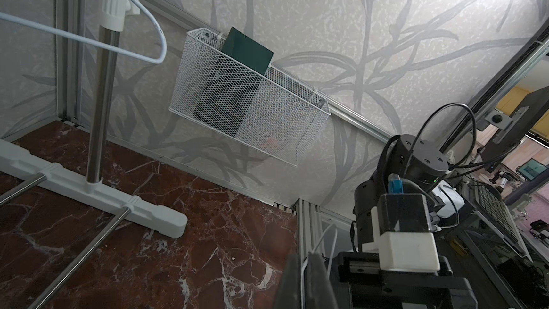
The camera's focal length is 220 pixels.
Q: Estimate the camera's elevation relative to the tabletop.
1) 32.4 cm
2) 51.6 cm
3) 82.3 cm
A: 2)
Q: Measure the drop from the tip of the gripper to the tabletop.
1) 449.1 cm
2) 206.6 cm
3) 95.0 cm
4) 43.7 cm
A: 4)
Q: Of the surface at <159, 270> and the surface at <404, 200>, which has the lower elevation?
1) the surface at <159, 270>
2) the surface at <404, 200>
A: 1)
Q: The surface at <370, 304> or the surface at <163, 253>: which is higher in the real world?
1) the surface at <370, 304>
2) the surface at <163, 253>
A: 1)
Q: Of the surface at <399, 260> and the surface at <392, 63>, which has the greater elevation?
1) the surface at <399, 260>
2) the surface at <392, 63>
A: 2)
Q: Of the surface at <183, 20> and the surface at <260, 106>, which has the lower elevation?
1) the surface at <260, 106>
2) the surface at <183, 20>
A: 1)
